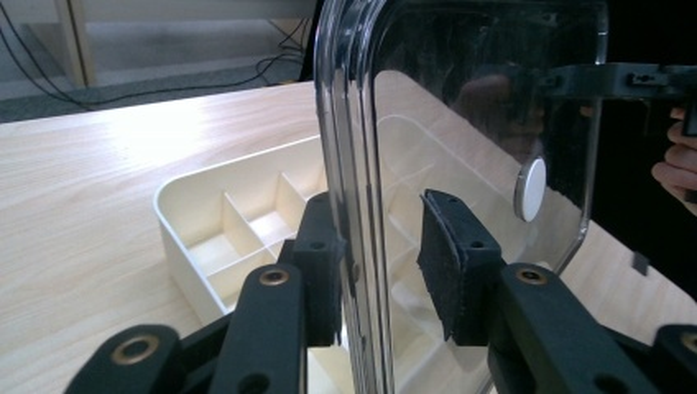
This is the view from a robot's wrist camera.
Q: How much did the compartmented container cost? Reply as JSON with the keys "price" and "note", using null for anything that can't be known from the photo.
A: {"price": null, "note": "The photo doesn't show what the container cost."}
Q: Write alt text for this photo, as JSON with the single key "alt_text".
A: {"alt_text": "A black two-fingered gripper around the edge of an upright clear panel, with a cream container on a pale wood-look table behind it."}
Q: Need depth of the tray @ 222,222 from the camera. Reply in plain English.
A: It's roughly 0.310 m from the lens.
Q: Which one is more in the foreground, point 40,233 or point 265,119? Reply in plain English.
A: Point 40,233 is nearer the lens.
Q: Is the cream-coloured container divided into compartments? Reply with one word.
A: Yes
